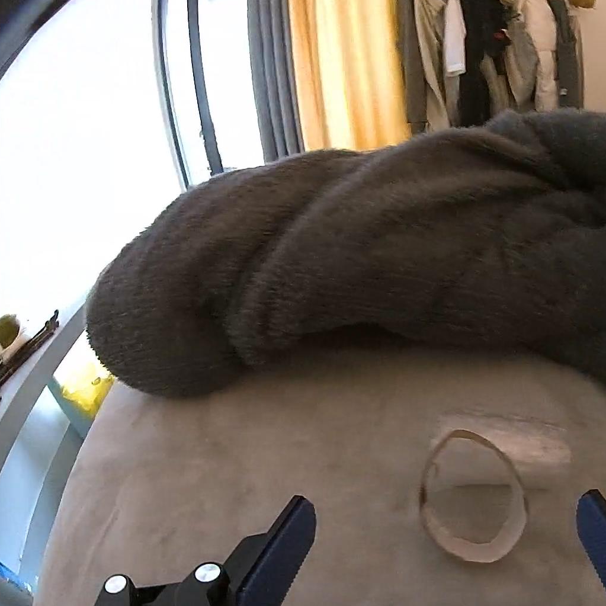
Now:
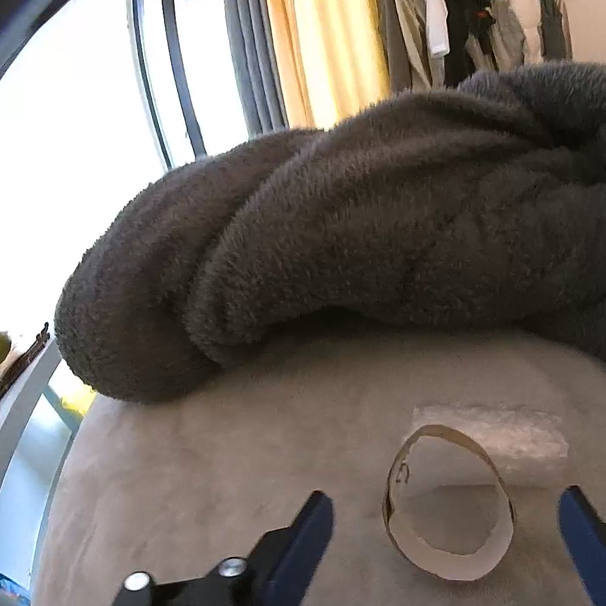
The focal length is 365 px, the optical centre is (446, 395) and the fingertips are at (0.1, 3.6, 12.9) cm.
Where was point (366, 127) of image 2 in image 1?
[405, 161]
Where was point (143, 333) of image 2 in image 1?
[180, 331]
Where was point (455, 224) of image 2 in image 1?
[482, 257]
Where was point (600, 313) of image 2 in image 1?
[602, 340]
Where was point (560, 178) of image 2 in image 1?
[574, 219]
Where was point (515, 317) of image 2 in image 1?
[526, 340]
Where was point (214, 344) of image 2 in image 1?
[253, 348]
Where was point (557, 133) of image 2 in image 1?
[573, 178]
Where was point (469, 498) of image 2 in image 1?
[483, 495]
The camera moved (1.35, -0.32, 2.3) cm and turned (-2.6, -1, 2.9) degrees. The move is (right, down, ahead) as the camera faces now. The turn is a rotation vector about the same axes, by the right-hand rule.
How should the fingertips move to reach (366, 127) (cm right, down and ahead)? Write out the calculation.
In image 1: (405, 161)
Lens distortion: too large to triangulate
Depth ≈ 13.8 cm
Right of the camera ≈ -3.9 cm
Down from the camera ≈ -13.0 cm
Offset = (right, down, depth) − fingertips = (-3.9, -13.0, 13.8) − (0.1, 3.6, 12.9) = (-4.0, -16.6, 0.9) cm
Is that point where the fingertips would close? no
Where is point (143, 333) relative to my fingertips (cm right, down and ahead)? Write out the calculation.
In image 1: (180, 331)
Lens distortion: too large to triangulate
Depth ≈ 14.7 cm
Right of the camera ≈ -16.8 cm
Down from the camera ≈ -3.5 cm
Offset = (right, down, depth) − fingertips = (-16.8, -3.5, 14.7) − (0.1, 3.6, 12.9) = (-16.9, -7.1, 1.8) cm
Is that point where the fingertips would close? no
